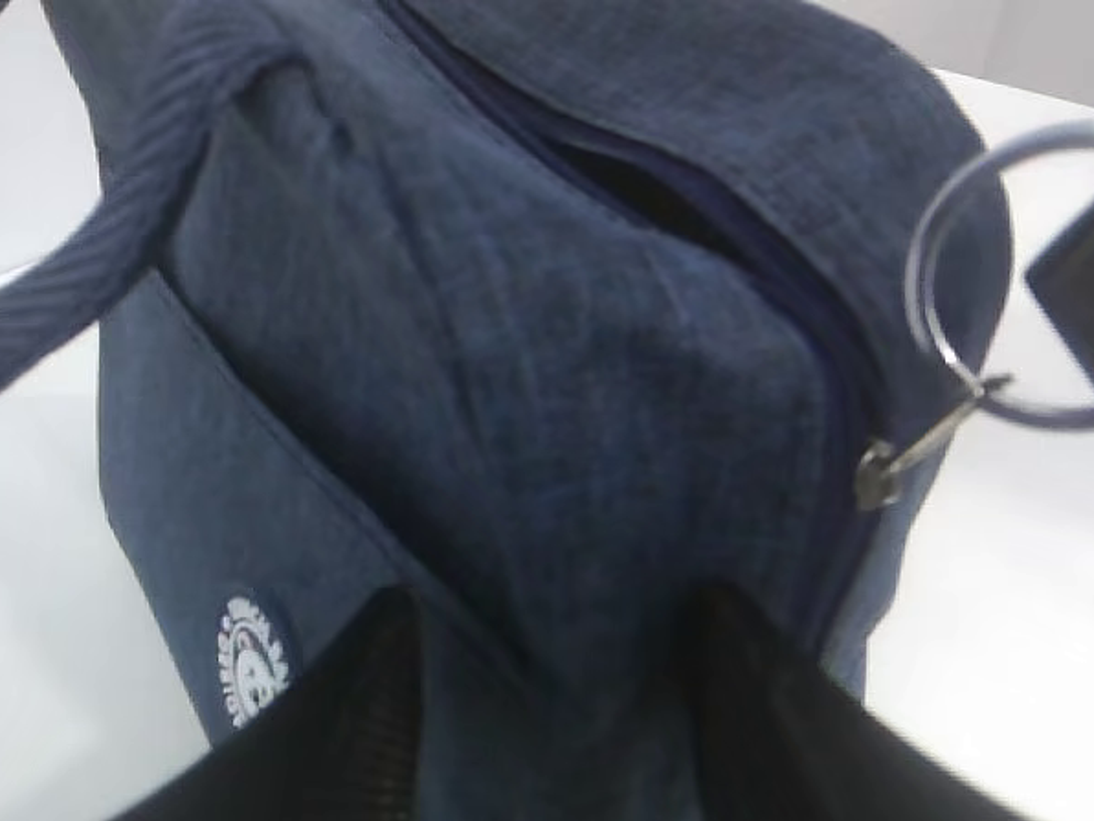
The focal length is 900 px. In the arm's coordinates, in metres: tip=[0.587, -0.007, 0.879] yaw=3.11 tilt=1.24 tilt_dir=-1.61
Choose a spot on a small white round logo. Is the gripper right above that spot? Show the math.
Small white round logo: at (254, 669)
Where the gripper would land: (559, 677)
Error right in the image ≈ -0.058 m
Error up in the image ≈ 0.035 m
Image right, in the arm's axes = (cos(yaw), sin(yaw)) = (cos(3.11), sin(3.11)) = (-1.000, 0.032)
Image up, in the arm's axes = (-sin(yaw), cos(yaw)) = (-0.032, -1.000)
Move = error right · image right + error up · image up = -0.058 · (-1.000, 0.032) + 0.035 · (-0.032, -1.000) = (0.057, -0.037) m
New position = tip + move = (0.587, -0.007) + (0.057, -0.037) = (0.644, -0.044) m
Distance to move = √(0.057² + (-0.037)²) = 0.068 m
Lined up (within 0.02 m)? 0.068 ≥ 0.02, so no
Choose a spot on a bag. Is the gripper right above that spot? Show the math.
Bag: at (494, 303)
Where the gripper would land: (559, 677)
Error right in the image ≈ -0.009 m
Error up in the image ≈ 0.022 m
Image right, in the arm's axes = (cos(yaw), sin(yaw)) = (cos(3.11), sin(3.11)) = (-1.000, 0.032)
Image up, in the arm's axes = (-sin(yaw), cos(yaw)) = (-0.032, -1.000)
Move = error right · image right + error up · image up = -0.009 · (-1.000, 0.032) + 0.022 · (-0.032, -1.000) = (0.008, -0.022) m
New position = tip + move = (0.587, -0.007) + (0.008, -0.022) = (0.595, -0.029) m
Distance to move = √(0.008² + (-0.022)²) = 0.023 m
Lined up (within 0.02 m)? 0.023 ≥ 0.02, so no
